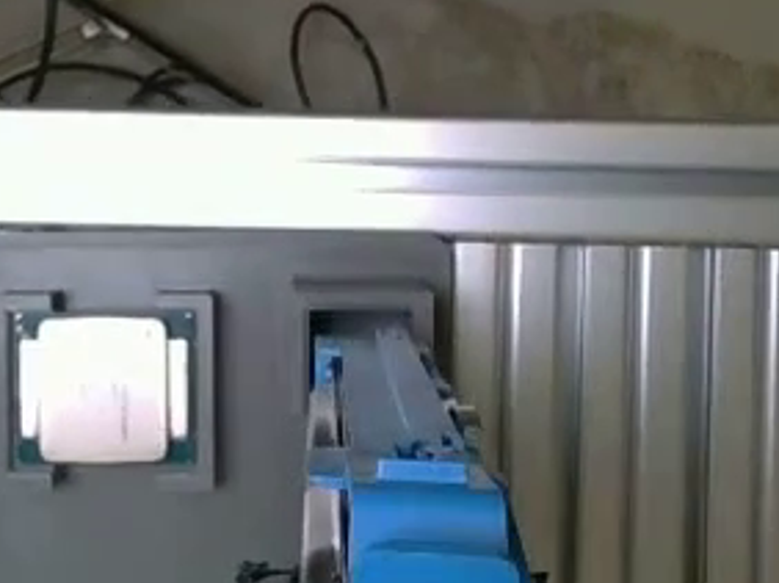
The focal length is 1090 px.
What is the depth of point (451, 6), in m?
1.187
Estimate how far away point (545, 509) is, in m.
0.336
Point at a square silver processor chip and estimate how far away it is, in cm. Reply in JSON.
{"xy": [98, 377], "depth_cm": 31.5}
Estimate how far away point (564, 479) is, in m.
0.336
